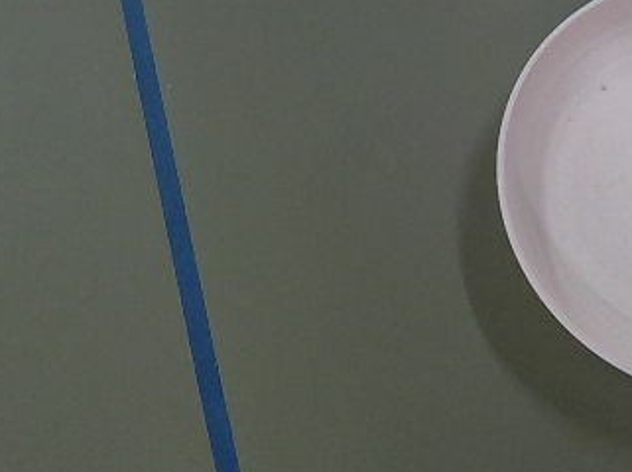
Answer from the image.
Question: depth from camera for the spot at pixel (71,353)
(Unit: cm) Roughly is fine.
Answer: 43 centimeters

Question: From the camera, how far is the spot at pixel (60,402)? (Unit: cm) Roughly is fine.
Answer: 43 centimeters

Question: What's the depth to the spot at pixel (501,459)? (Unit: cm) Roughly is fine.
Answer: 40 centimeters

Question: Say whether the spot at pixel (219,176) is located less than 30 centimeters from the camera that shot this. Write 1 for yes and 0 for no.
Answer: 0

